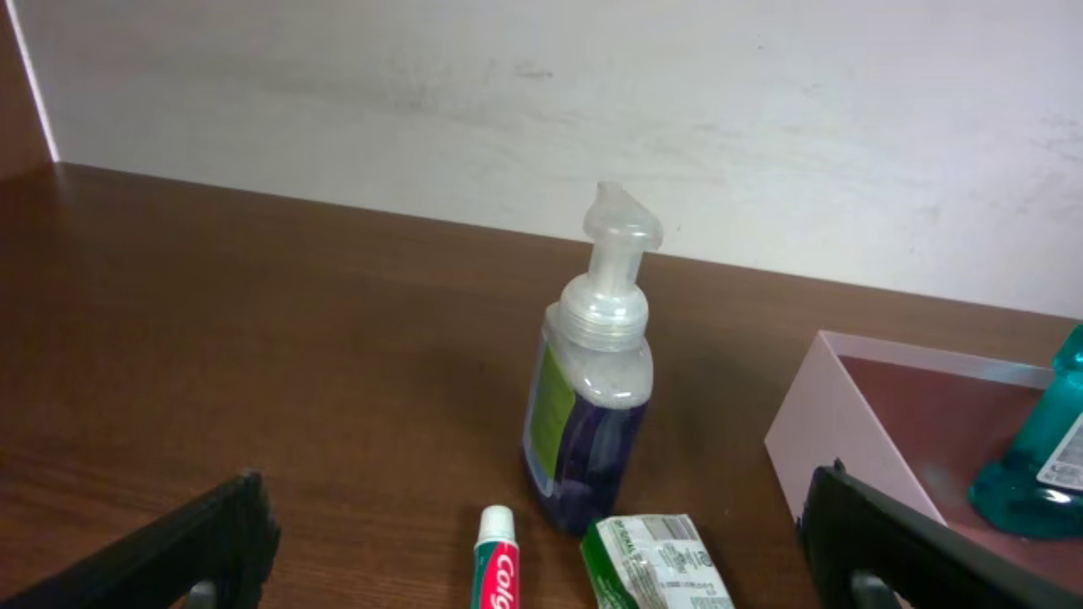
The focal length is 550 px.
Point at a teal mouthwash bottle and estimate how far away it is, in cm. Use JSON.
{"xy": [1028, 488], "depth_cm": 32.1}
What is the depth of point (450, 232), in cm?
60.3
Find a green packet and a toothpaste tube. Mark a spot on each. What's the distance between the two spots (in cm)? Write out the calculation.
Green packet: at (652, 569), depth ~ 23.8 cm
Toothpaste tube: at (505, 548), depth ~ 25.1 cm
Offset in the image plane ~ 6.5 cm
Depth offset = 25.1 - 23.8 = 1.3 cm
Total distance = sqrt(offset in the image plane**2 + depth offset**2) = sqrt(6.5**2 + 1.3**2) = 6.6 cm
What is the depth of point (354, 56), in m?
0.546
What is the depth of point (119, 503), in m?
0.267
